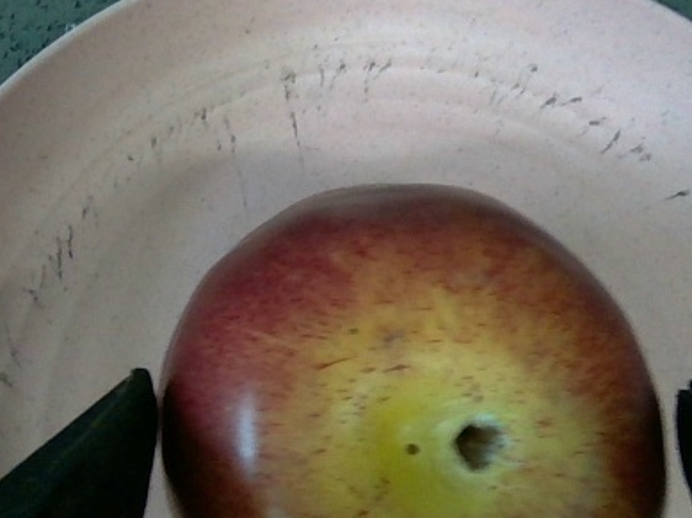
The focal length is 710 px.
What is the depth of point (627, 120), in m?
0.182
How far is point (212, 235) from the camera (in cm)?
16.2
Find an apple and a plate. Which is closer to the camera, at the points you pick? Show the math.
Apple: pixel (411, 437), depth ≈ 8.4 cm
Plate: pixel (278, 75), depth ≈ 17.5 cm
Comparison: 8.4 < 17.5
Closer: apple
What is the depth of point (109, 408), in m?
0.088
